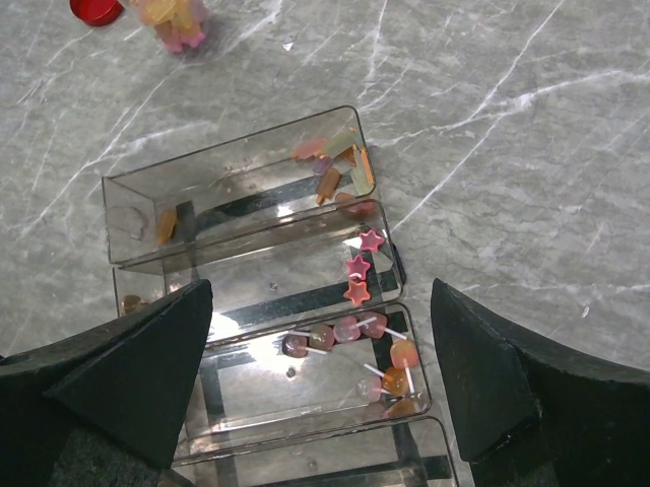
Depth-wise, which is further back, the point at x=60, y=249 or the point at x=463, y=128? -> the point at x=60, y=249
In this picture, how far from the camera is the point at x=321, y=239? Use inches. -> around 14.4 inches
Can you tell if the point at x=221, y=178 is closer to the camera than the point at x=70, y=71? -> yes
What distance is the point at x=260, y=379 from the camera at? Use inches. -> around 14.0 inches
Tell me the distance from the camera to the point at x=316, y=289. Use inches. -> around 14.1 inches
